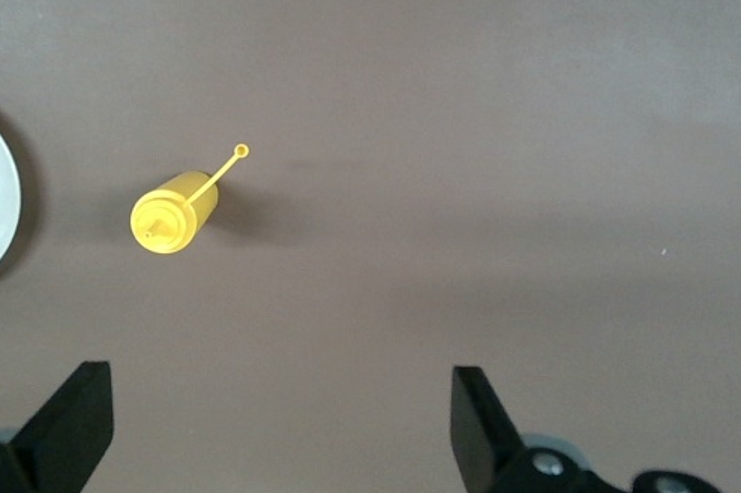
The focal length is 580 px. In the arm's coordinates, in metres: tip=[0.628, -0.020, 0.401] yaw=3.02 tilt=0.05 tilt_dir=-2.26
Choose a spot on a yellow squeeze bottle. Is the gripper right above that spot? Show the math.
Yellow squeeze bottle: pixel (168, 216)
Spot straight below the gripper: (298, 198)
Offset right in the image ≈ -0.092 m
Offset up in the image ≈ 0.006 m, ignoring height (the point only appears below the landing spot because of the viewpoint)
Image right, in the arm's axes = (cos(yaw), sin(yaw)) = (cos(3.02), sin(3.02)) = (-0.993, 0.121)
Image up, in the arm's axes = (-sin(yaw), cos(yaw)) = (-0.121, -0.993)
Move = offset right * image right + offset up * image up = -0.092 * (-0.993, 0.121) + 0.006 * (-0.121, -0.993) = (0.091, -0.017) m
Target = tip + move = (0.628, -0.020) + (0.091, -0.017) = (0.719, -0.037) m
Distance to move = sqrt(0.091^2 + (-0.017)^2) = 0.093 m
Lined up (within 0.02 m)? 0.093 >= 0.02, so no
